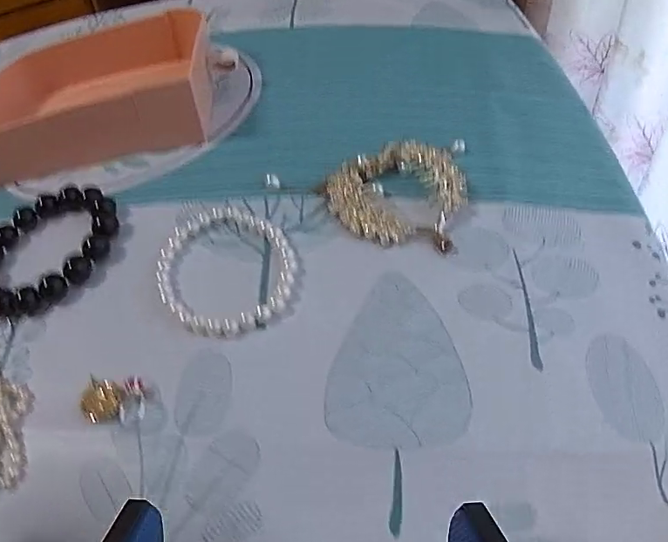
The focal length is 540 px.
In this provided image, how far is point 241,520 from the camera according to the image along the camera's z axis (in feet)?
0.577

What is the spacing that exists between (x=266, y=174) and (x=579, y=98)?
239mm

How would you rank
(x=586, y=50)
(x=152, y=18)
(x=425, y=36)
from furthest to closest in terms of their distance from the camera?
1. (x=586, y=50)
2. (x=425, y=36)
3. (x=152, y=18)

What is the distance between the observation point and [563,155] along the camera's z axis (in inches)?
12.12

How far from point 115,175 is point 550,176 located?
259 millimetres

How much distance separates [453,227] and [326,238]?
0.210ft

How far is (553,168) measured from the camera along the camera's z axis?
29.9 cm

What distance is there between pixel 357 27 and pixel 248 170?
0.210 metres

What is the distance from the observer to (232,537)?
0.563ft

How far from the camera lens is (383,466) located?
7.40 inches

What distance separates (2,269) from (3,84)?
7.43 inches

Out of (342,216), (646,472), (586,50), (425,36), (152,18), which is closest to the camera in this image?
(646,472)

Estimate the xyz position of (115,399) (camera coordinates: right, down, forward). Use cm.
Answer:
(-9.1, 5.1, 20.4)

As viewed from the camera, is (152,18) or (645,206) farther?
(645,206)

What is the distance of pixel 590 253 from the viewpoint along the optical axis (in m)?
0.255

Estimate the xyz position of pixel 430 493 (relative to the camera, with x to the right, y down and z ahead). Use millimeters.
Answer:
(36, 80, 180)

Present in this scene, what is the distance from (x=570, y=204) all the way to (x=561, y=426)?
0.136 metres

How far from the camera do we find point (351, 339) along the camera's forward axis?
22.5cm

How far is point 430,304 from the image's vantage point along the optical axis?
9.26 inches

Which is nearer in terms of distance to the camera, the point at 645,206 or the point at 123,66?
the point at 123,66

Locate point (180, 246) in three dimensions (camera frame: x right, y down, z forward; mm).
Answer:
(-76, -14, 261)

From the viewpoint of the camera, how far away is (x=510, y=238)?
26.1 centimetres

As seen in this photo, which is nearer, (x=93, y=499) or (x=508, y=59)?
(x=93, y=499)
